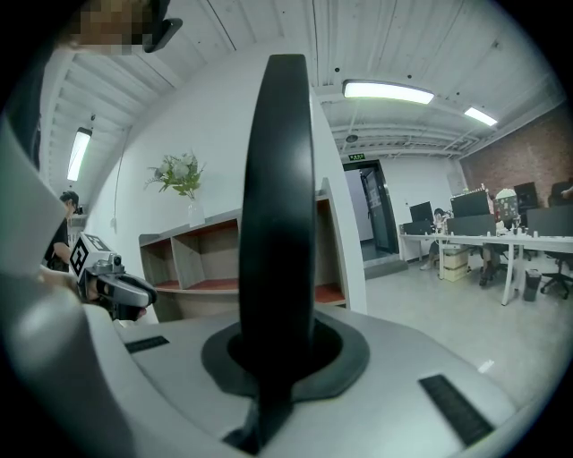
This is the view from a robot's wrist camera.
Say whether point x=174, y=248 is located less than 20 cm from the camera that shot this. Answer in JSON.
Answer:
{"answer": false}
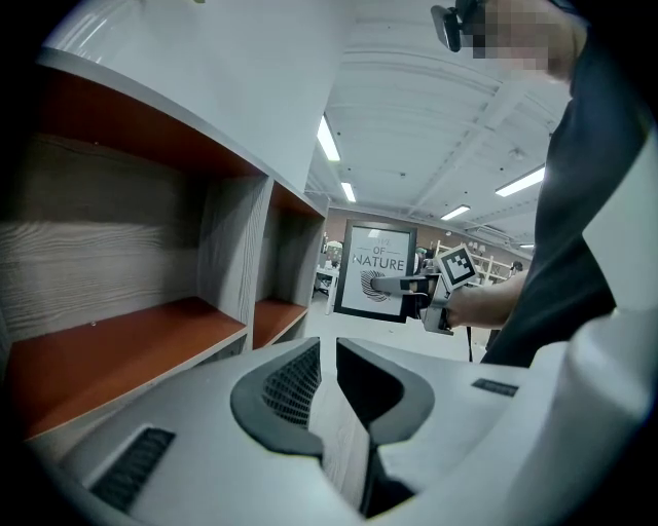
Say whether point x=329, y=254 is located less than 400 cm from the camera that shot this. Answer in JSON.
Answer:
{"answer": true}
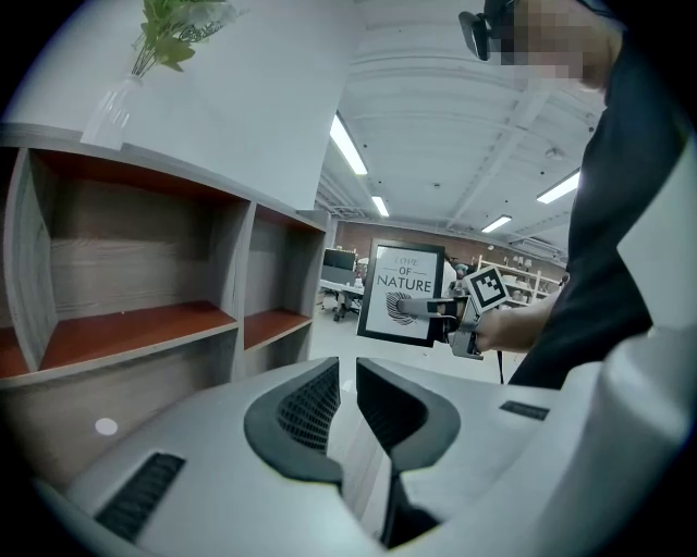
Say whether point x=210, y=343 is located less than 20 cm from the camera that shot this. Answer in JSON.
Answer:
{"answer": false}
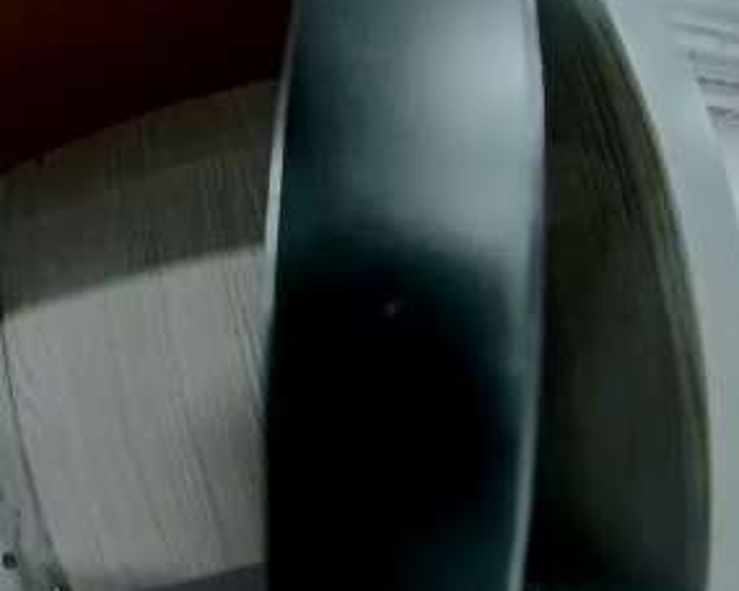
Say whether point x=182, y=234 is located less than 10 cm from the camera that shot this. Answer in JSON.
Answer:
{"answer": false}
